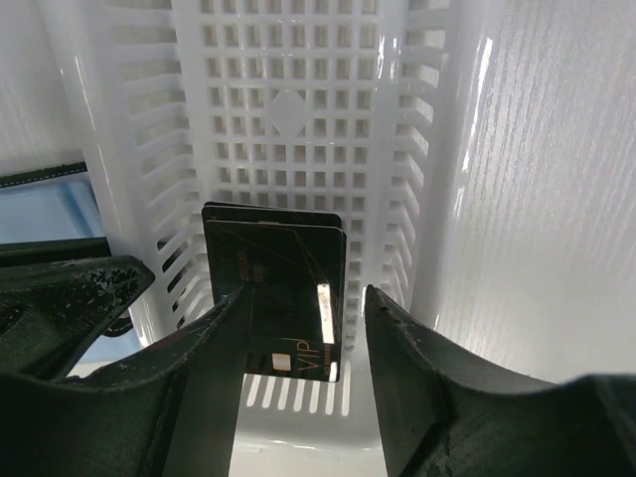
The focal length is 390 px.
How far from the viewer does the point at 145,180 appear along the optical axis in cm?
13.1

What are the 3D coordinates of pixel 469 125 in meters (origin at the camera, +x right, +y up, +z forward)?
(0.052, 0.040, 0.133)

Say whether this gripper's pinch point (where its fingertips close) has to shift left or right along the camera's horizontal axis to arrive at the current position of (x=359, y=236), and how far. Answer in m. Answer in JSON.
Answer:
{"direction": "right", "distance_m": 0.020}

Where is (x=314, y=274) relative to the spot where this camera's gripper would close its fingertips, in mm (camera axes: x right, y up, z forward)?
(2, 7, 10)

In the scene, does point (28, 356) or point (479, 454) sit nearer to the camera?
point (479, 454)

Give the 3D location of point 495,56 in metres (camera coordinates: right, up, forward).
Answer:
(0.056, 0.059, 0.122)

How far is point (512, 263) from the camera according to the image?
0.156 m

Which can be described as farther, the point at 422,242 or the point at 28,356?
the point at 422,242

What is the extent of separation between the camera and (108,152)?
4.56 inches

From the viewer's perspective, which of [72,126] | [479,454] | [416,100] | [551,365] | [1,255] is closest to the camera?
[479,454]

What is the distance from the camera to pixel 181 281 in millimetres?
159

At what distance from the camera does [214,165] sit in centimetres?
15.3

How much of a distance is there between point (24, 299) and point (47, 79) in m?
0.090

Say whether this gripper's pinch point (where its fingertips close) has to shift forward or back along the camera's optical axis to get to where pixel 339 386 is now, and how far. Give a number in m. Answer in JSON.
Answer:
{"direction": "forward", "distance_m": 0.040}

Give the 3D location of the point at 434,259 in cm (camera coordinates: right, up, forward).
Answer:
(4.8, -0.7, 15.9)

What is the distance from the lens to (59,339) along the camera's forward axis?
0.382 feet

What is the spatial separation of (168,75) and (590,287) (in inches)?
7.14

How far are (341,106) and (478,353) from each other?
5.02 inches

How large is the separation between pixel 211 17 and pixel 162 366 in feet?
0.367

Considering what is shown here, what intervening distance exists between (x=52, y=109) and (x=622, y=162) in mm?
212

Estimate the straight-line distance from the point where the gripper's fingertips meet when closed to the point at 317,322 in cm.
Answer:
2.7

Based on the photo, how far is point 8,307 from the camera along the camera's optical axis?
0.344 feet

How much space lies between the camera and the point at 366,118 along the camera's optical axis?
13.6 cm

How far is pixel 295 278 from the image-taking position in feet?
0.529

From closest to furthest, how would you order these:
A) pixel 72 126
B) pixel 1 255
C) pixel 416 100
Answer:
pixel 1 255 < pixel 416 100 < pixel 72 126

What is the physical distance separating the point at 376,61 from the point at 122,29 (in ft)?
0.258

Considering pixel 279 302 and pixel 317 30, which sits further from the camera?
pixel 279 302
